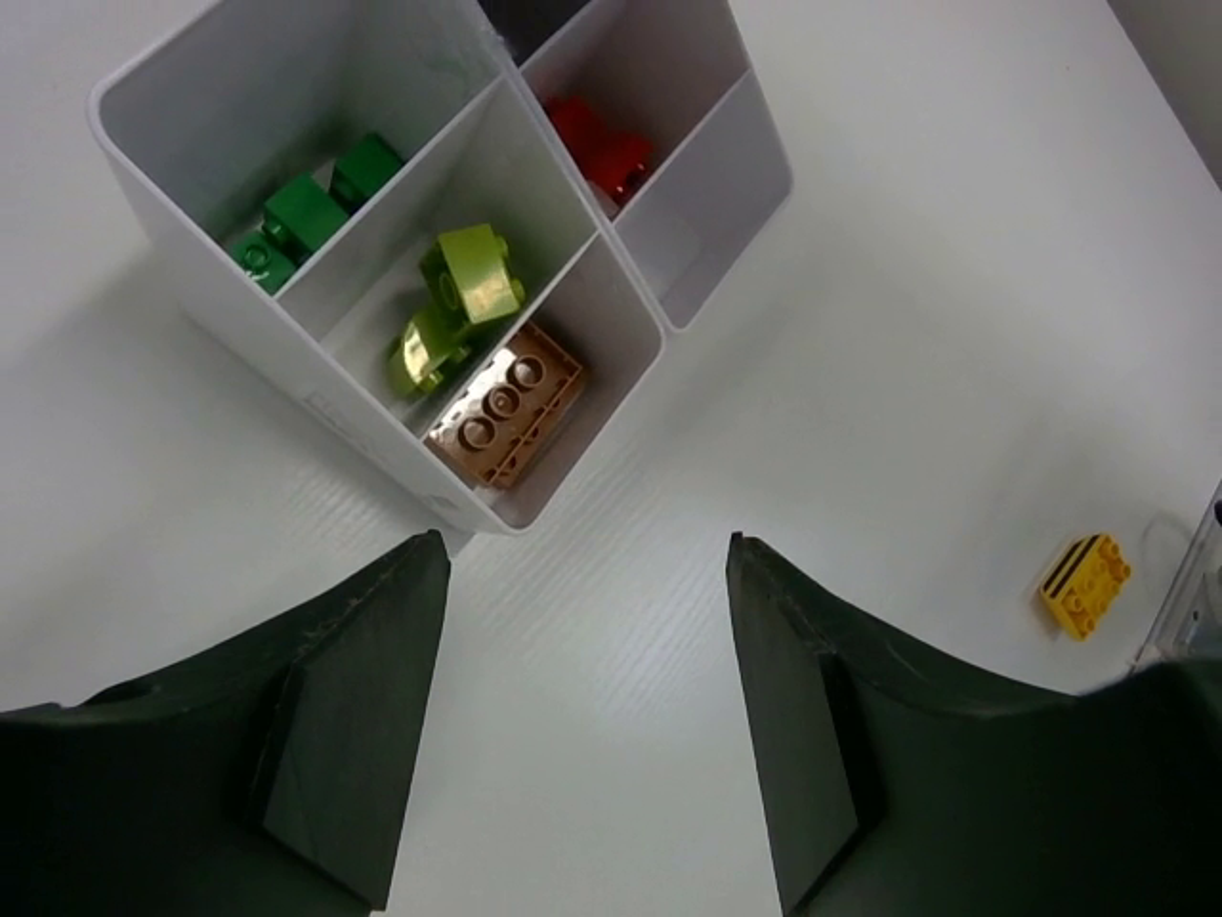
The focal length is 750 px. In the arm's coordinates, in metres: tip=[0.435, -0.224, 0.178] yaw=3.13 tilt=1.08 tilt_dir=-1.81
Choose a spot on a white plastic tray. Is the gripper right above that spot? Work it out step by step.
White plastic tray: at (252, 96)
Spot straight below the gripper: (442, 571)
Gap right in the image: about -0.072 m
Gap up in the image: about 0.128 m
Image right, in the arm's axes = (cos(yaw), sin(yaw)) = (cos(3.13), sin(3.13)) = (-1.000, 0.012)
Image up, in the arm's axes = (-sin(yaw), cos(yaw)) = (-0.012, -1.000)
Move = gap right * image right + gap up * image up = -0.072 * (-1.000, 0.012) + 0.128 * (-0.012, -1.000) = (0.070, -0.129) m
Goal = tip + move = (0.435, -0.224) + (0.070, -0.129) = (0.505, -0.353) m
Length of the move = sqrt(0.070^2 + (-0.129)^2) = 0.147 m
Lined up (within 0.02 m)? 0.147 >= 0.02, so no
